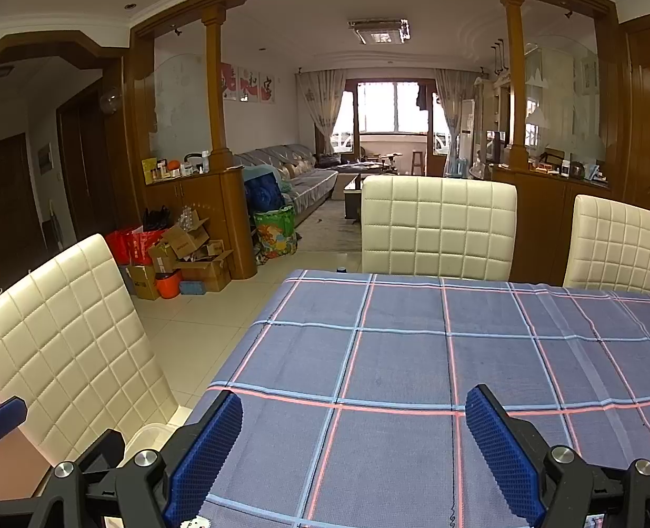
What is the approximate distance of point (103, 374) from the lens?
536 millimetres

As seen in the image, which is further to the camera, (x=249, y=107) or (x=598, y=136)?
(x=249, y=107)

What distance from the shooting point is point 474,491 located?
240 millimetres

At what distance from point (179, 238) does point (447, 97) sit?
16.456 feet

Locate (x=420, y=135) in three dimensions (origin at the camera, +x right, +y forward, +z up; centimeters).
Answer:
(166.3, 535.1, 235.5)

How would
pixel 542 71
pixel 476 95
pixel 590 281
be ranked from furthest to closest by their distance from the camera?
pixel 476 95 → pixel 542 71 → pixel 590 281

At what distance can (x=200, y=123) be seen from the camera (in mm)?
2298

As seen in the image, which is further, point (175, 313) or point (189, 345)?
point (175, 313)

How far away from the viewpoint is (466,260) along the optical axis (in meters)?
0.759

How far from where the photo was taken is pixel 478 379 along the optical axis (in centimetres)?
38.9

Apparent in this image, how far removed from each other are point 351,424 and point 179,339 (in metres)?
1.767

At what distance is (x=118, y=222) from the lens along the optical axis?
99.29 inches

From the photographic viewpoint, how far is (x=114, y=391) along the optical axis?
0.557 meters

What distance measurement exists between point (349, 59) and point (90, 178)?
4313 millimetres

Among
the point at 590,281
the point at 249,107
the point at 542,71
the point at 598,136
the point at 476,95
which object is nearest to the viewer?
the point at 590,281

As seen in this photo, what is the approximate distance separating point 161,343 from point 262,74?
13.453 feet

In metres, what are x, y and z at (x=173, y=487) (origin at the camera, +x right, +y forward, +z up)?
(-0.042, 0.063, -0.057)

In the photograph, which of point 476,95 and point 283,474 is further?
point 476,95

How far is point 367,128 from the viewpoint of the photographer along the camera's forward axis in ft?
18.197

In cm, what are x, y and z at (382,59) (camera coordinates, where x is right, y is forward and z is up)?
(88.1, 466.1, 353.4)

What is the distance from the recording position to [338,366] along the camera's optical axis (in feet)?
1.459

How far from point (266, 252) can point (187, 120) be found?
1351mm

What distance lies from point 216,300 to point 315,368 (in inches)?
76.90
